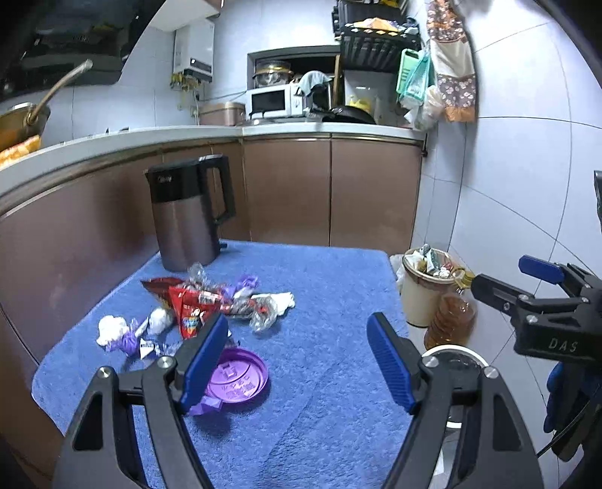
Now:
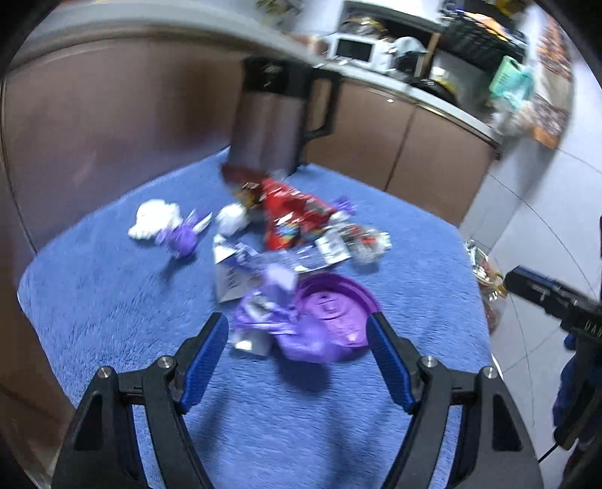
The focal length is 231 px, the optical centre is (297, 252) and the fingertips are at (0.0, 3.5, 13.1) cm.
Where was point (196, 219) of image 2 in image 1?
[138, 324]
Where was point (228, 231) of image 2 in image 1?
[156, 331]
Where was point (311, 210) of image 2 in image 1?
[203, 302]
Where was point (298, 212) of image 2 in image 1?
[196, 306]
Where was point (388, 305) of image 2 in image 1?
[284, 360]
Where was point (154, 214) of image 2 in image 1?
[109, 326]
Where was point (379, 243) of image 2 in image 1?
[273, 309]
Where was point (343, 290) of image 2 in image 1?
[242, 358]
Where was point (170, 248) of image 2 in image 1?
[122, 351]
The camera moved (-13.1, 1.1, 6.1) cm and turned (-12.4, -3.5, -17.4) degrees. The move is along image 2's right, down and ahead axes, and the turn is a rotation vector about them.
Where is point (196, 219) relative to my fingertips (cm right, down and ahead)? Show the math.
In image 1: (138, 324)
Lens distortion: too large to triangulate
Estimated depth ≈ 26.5 cm
Right of the camera ≈ -12.6 cm
Down from the camera ≈ -4.1 cm
Offset = (right, down, depth) - fingertips = (-12.6, -4.1, 26.5) - (0.0, 3.5, 13.1) = (-12.6, -7.6, 13.4) cm
Between the fingers? no
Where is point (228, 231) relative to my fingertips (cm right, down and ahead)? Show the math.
In image 1: (156, 331)
Lens distortion: too large to triangulate
Estimated depth ≈ 25.3 cm
Right of the camera ≈ -7.9 cm
Down from the camera ≈ -2.4 cm
Offset = (right, down, depth) - fingertips = (-7.9, -2.4, 25.3) - (0.0, 3.5, 13.1) = (-7.9, -5.9, 12.2) cm
Between the fingers? no
